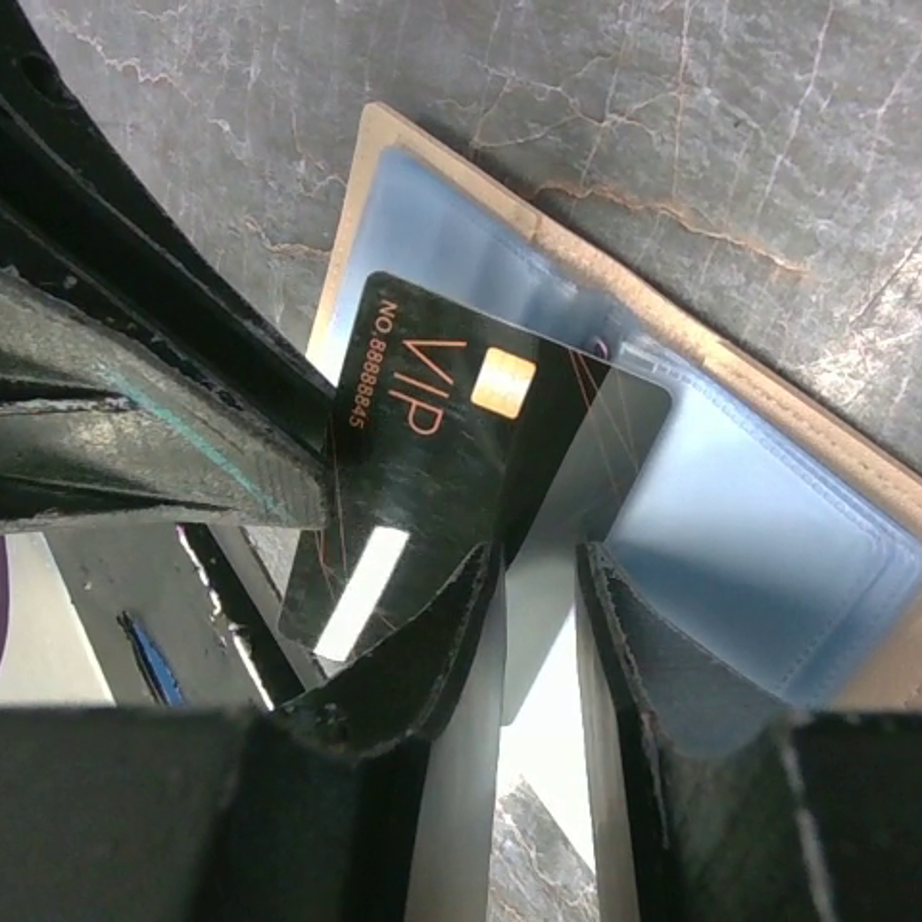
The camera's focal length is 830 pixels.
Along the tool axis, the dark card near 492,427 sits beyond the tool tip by 0.015 m.
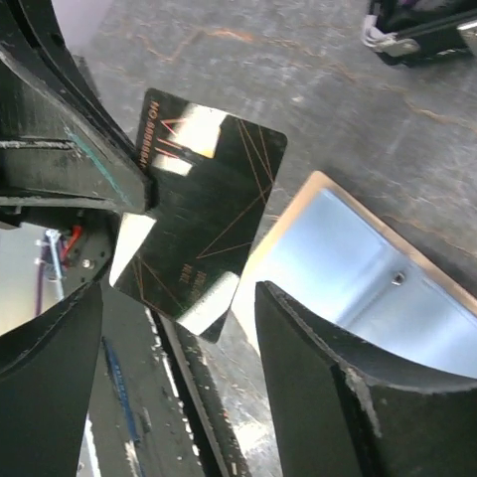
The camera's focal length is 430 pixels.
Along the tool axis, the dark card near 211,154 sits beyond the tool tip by 0.032 m.
